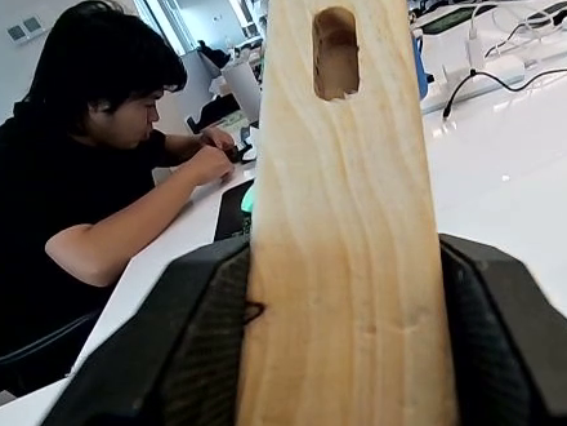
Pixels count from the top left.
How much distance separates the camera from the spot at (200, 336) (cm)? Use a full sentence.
In camera coordinates, the spot at (200, 336) has a depth of 6.4 centimeters.
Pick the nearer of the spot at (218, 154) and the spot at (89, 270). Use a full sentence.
When the spot at (218, 154) and the spot at (89, 270) are compared by distance to the camera, the closer is the spot at (89, 270).
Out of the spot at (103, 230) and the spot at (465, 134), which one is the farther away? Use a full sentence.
Of the two, the spot at (103, 230) and the spot at (465, 134), the farther is the spot at (103, 230).
